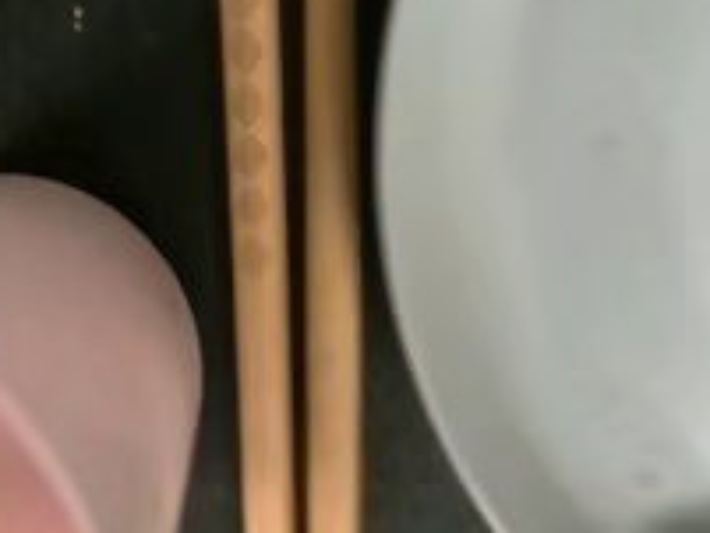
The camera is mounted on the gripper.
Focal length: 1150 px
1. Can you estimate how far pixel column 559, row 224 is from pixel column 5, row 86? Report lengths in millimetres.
82 millimetres.
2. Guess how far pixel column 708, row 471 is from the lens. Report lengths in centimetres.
17.3 centimetres.
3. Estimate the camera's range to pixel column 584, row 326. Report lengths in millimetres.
167 millimetres.
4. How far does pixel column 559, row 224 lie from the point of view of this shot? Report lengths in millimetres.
164 millimetres.
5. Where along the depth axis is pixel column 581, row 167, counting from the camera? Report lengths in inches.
6.4 inches.
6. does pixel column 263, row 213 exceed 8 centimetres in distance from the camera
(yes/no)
Yes.
